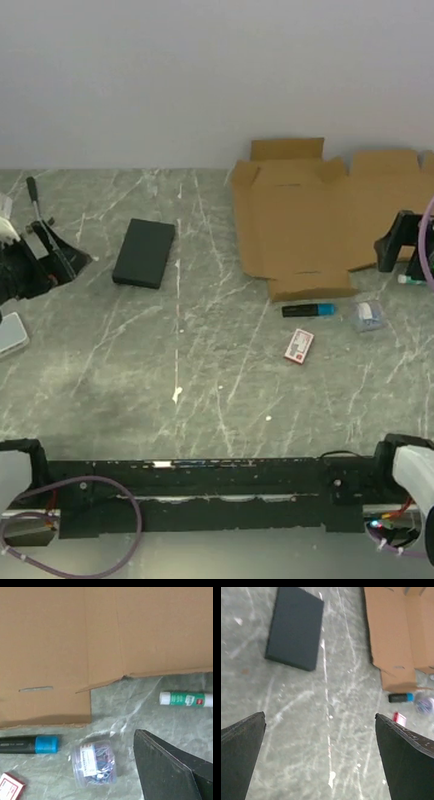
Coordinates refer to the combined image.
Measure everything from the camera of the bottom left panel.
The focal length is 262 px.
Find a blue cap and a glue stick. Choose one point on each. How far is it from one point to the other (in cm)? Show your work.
Blue cap: at (47, 744), depth ≈ 39.3 cm
Glue stick: at (190, 698), depth ≈ 37.5 cm
Difference in the image plane ≈ 21.9 cm
Depth difference = 39.3 − 37.5 = 1.8 cm
Distance = √(difference in the image plane² + depth difference²) = √(21.9² + 1.8²) = 22.0 cm
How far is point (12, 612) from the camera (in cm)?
49.5
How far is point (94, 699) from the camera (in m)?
0.420
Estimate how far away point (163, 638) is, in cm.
40.5
